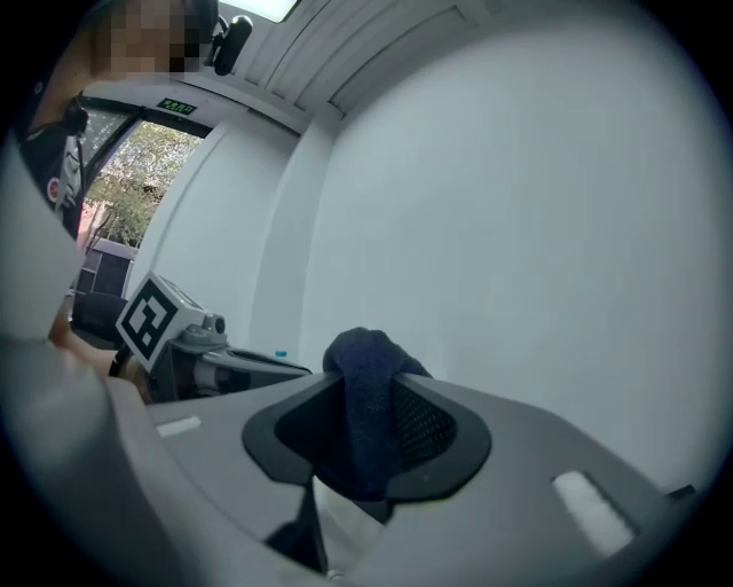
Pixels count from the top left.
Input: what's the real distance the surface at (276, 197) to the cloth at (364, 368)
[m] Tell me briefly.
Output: Roughly 0.927 m in a straight line.
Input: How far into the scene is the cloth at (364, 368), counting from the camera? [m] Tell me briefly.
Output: 0.100 m, roughly.
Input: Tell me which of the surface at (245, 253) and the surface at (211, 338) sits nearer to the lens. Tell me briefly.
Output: It looks like the surface at (211, 338) is nearer.
